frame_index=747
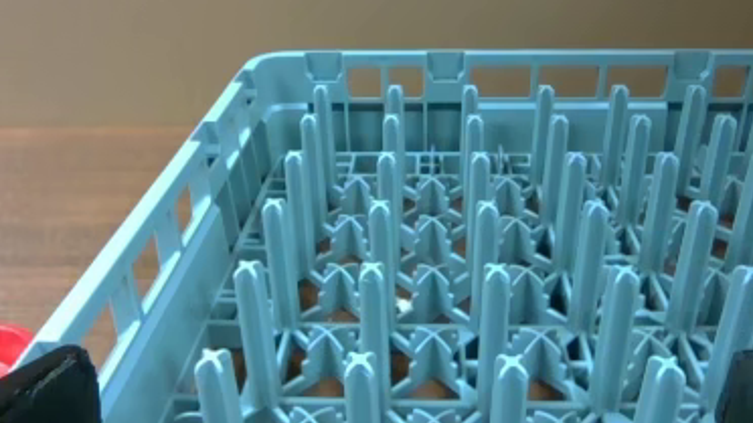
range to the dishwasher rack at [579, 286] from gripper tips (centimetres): 28
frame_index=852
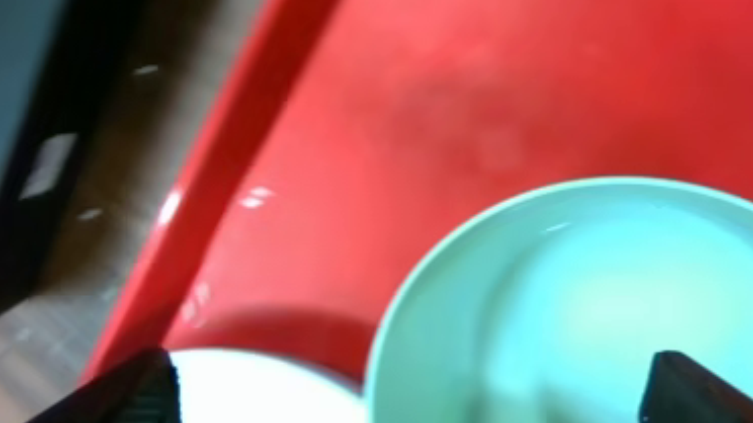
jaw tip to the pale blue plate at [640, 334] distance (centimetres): 11
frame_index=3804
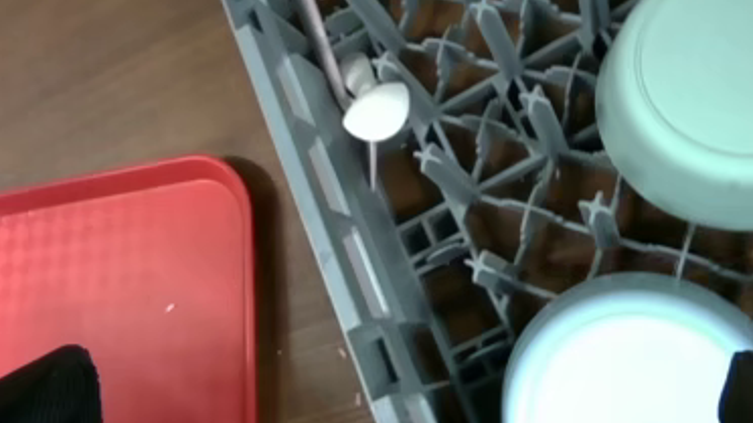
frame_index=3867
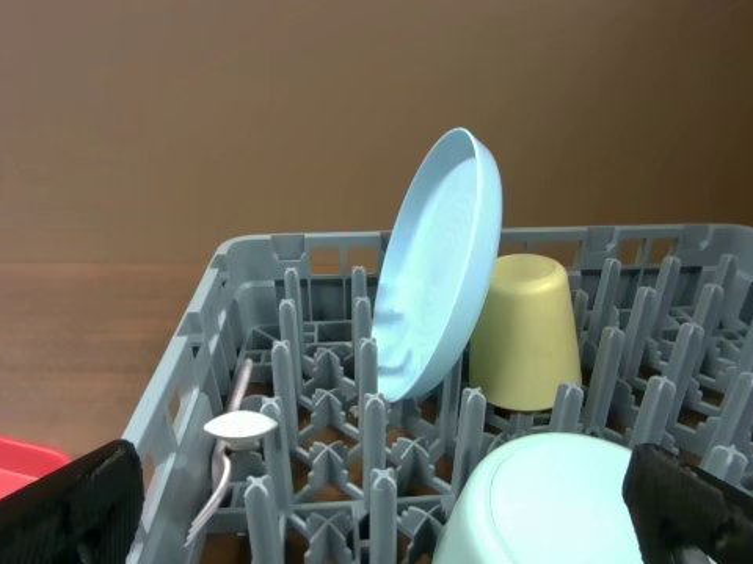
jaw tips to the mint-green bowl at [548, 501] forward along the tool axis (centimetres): 7
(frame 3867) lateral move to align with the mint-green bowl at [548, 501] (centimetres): right 6
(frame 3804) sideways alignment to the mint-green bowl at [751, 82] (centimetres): right 13
